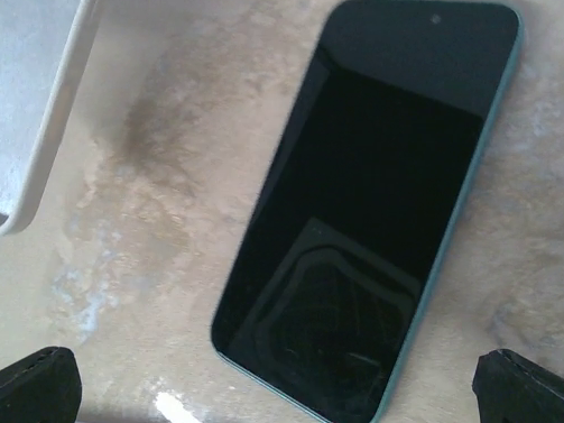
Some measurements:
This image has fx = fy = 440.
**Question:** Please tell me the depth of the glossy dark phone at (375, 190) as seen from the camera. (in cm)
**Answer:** 14.9

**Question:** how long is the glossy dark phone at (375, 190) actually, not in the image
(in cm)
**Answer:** 14.7

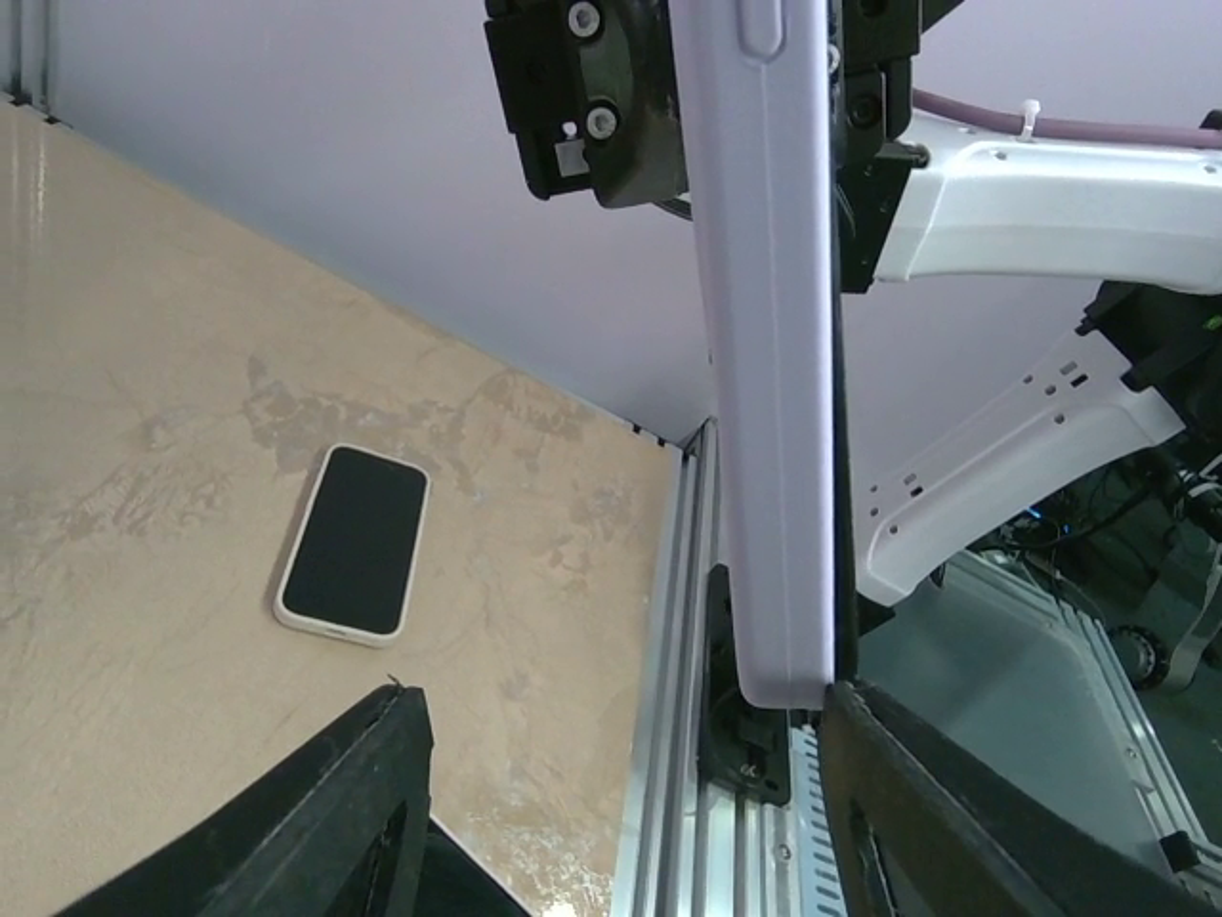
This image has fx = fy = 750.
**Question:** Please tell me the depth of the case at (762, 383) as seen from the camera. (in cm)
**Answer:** 7.8

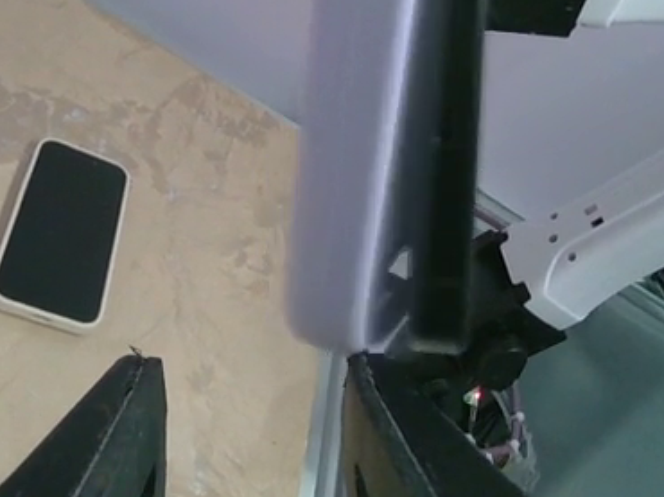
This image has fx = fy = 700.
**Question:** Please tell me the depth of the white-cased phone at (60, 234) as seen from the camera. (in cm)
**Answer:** 48.0

